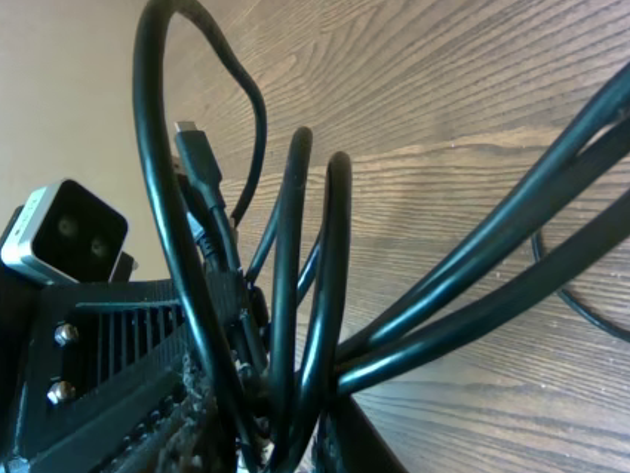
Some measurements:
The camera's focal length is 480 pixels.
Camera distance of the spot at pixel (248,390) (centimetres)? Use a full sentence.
The camera depth at the spot at pixel (248,390) is 9.0 centimetres.

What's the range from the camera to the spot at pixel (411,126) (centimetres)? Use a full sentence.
From the lens, the spot at pixel (411,126) is about 37.7 centimetres away.

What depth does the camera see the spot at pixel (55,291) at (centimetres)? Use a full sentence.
The estimated depth of the spot at pixel (55,291) from the camera is 16.4 centimetres.

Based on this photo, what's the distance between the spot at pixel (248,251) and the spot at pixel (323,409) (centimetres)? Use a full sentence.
From the spot at pixel (248,251) to the spot at pixel (323,409) it is 57.3 centimetres.

